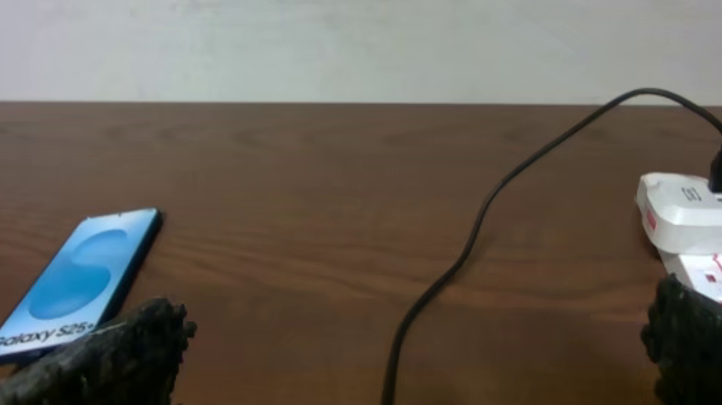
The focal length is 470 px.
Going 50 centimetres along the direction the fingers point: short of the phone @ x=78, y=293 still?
nope

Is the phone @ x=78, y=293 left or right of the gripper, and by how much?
For the phone @ x=78, y=293: 24.0 centimetres to the left.

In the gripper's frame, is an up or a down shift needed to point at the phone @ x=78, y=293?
To aim directly at the phone @ x=78, y=293, the end effector must shift, in its own frame, down.

